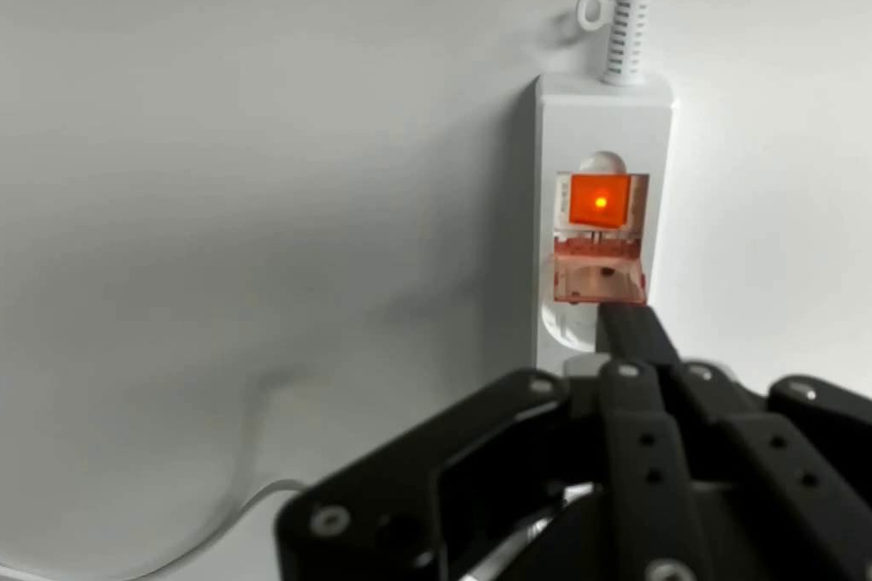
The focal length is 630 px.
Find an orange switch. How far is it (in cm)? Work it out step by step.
Position in the image: (598, 190)
Opposite edges: (570, 198), (627, 202)
Size in pixels = sqrt((627 - 570)^2 + (202 - 198)^2) = 57 px
True size: about 2.1 cm
Distance from the camera = focal length * true size / size in pixels = 630 * 2.1 / 57 = 23.2 cm
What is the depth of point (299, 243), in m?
0.29
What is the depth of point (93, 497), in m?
0.39
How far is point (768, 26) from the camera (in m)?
0.23
